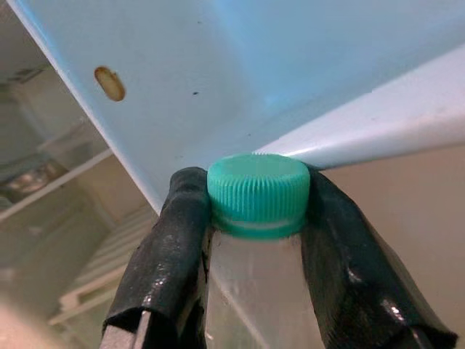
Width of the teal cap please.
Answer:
~2.7 cm.
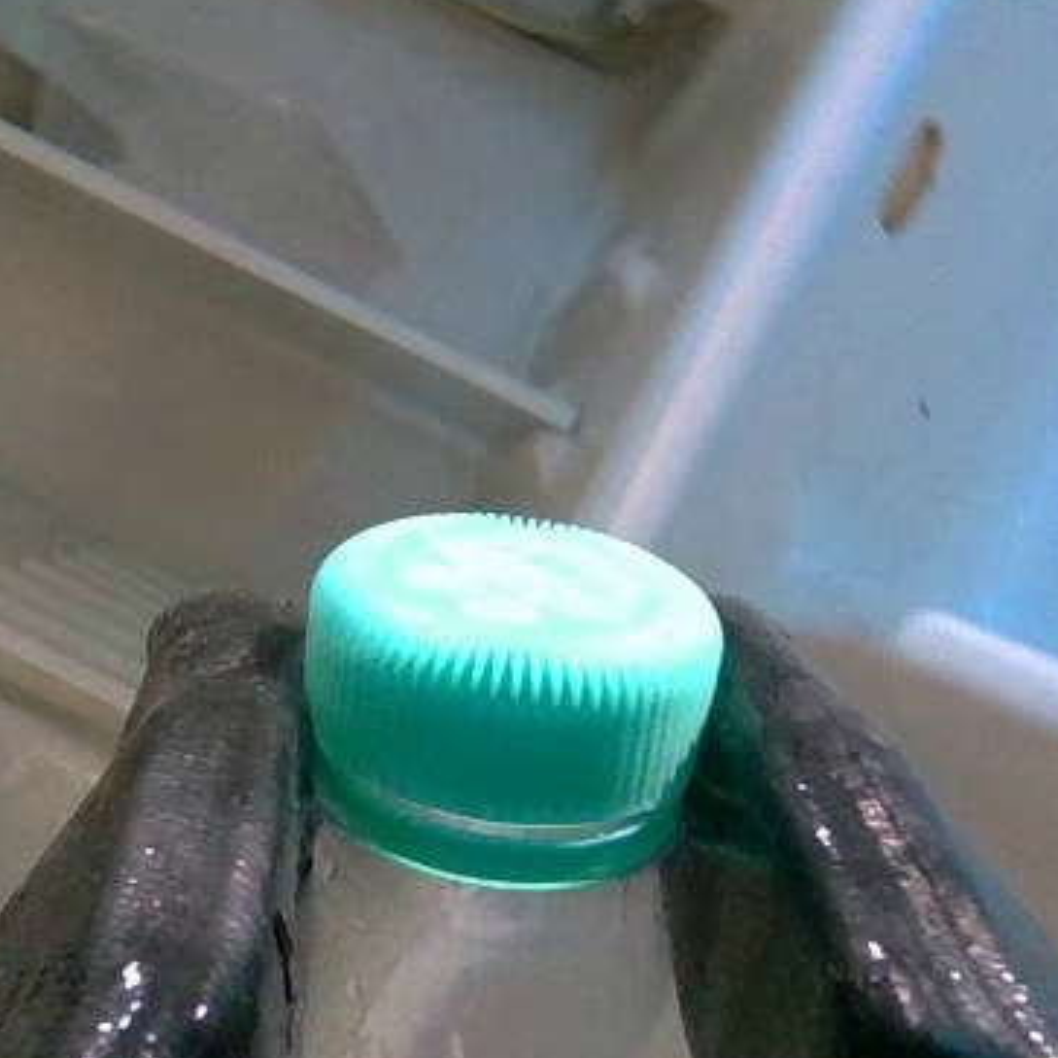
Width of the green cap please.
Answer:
~2.7 cm.
